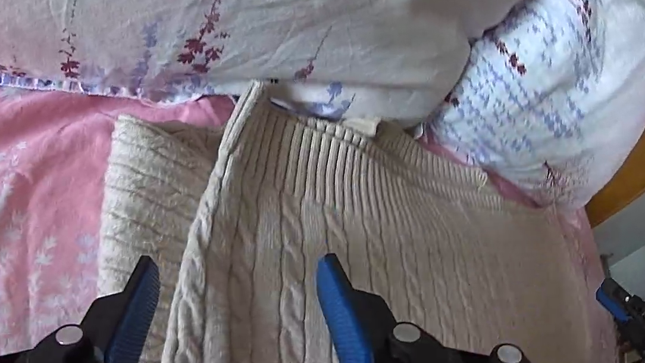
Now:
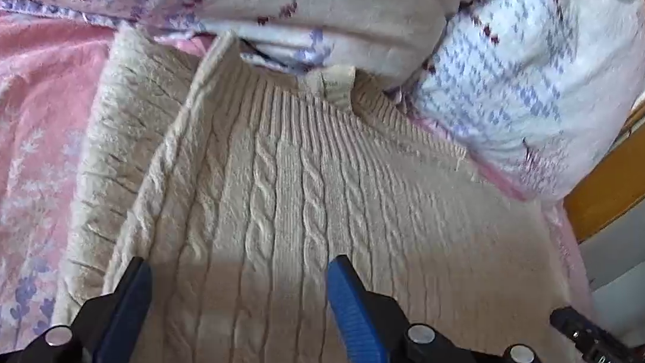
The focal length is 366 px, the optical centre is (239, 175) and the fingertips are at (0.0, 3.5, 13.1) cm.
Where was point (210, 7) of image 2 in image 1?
[216, 74]
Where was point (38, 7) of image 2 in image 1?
[29, 80]
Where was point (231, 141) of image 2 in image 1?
[259, 206]
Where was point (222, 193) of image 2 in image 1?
[255, 262]
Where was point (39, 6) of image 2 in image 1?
[29, 80]
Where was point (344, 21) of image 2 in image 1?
[364, 76]
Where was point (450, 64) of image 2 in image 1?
[474, 95]
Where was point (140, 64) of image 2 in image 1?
[146, 163]
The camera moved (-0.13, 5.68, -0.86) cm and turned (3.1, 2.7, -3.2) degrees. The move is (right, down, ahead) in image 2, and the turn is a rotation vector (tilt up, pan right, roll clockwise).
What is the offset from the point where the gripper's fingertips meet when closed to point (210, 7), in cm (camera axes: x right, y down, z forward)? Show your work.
In image 1: (216, 74)
Lens distortion: too large to triangulate
Depth by eye: about 20.5 cm
Right of the camera: about -1.8 cm
Down from the camera: about -10.1 cm
From the fingertips = (right, down, depth) - fingertips = (-1.8, -10.1, 20.5) - (0.0, 3.5, 13.1) = (-1.8, -13.6, 7.4) cm
Between the fingers? no
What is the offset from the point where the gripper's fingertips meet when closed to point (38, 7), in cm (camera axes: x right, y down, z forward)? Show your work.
In image 1: (29, 80)
Lens distortion: too large to triangulate
Depth by eye: about 19.9 cm
Right of the camera: about -13.4 cm
Down from the camera: about -11.2 cm
From the fingertips = (right, down, depth) - fingertips = (-13.4, -11.2, 19.9) - (0.0, 3.5, 13.1) = (-13.4, -14.7, 6.8) cm
Between the fingers? no
